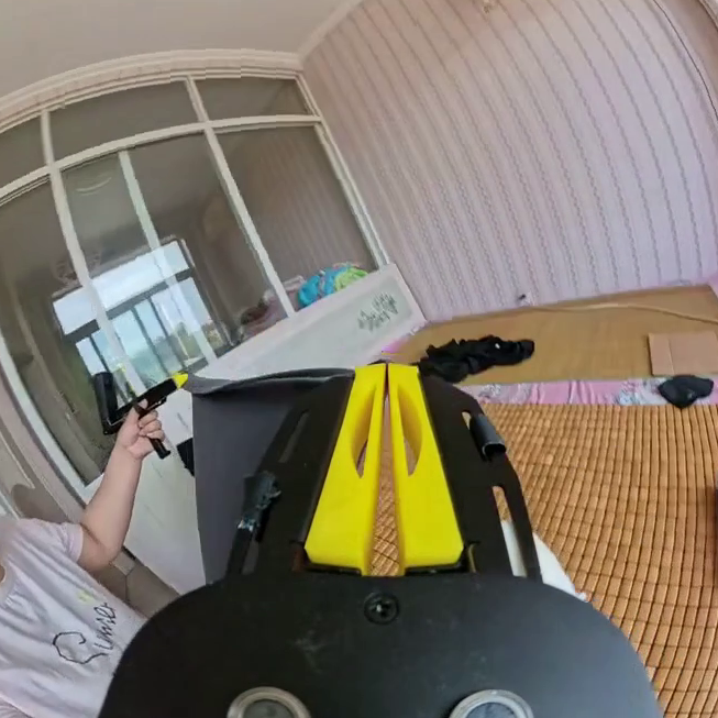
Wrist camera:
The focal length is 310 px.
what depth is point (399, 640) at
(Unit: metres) 0.037 metres
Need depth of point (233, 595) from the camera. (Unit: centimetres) 4.5 centimetres
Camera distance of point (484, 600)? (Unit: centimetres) 4.1 centimetres
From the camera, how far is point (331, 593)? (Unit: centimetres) 4.5 centimetres
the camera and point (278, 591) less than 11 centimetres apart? Yes
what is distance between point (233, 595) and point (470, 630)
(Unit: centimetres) 4.3 centimetres
